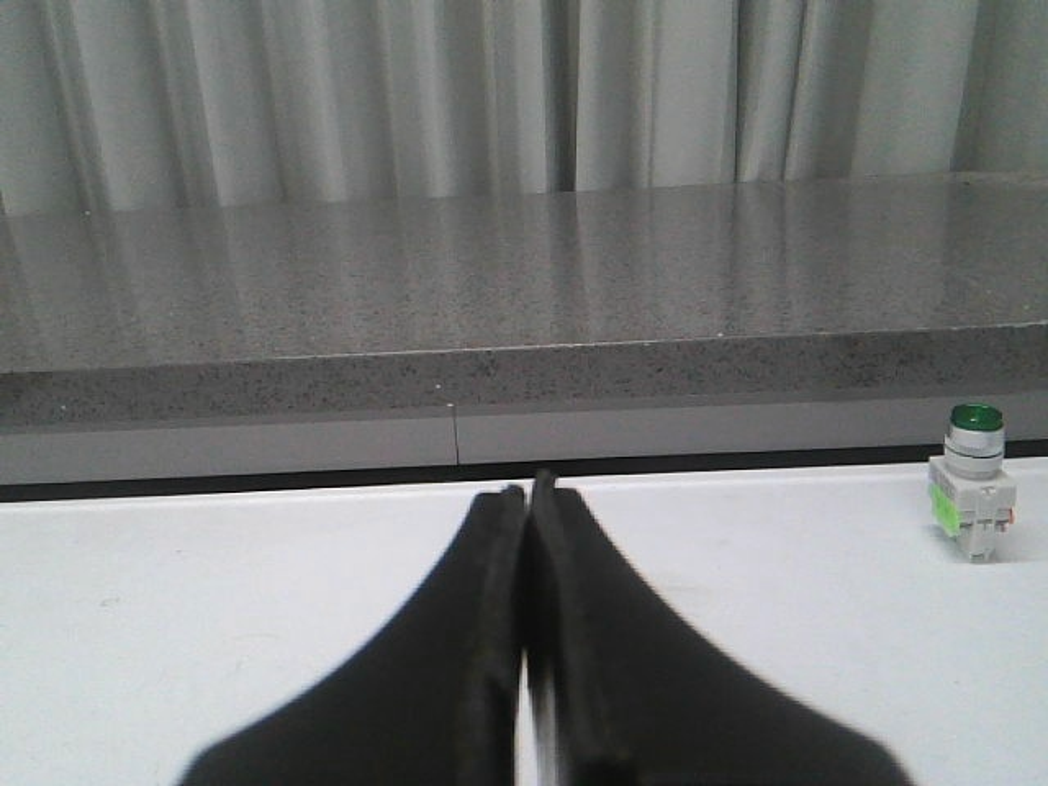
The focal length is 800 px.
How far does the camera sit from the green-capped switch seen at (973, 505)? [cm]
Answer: about 41.9cm
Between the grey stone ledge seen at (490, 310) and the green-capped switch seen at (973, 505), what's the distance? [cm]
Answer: about 32.6cm
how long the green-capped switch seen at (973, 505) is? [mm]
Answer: about 86mm
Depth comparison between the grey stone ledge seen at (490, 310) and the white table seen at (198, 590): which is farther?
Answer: the grey stone ledge
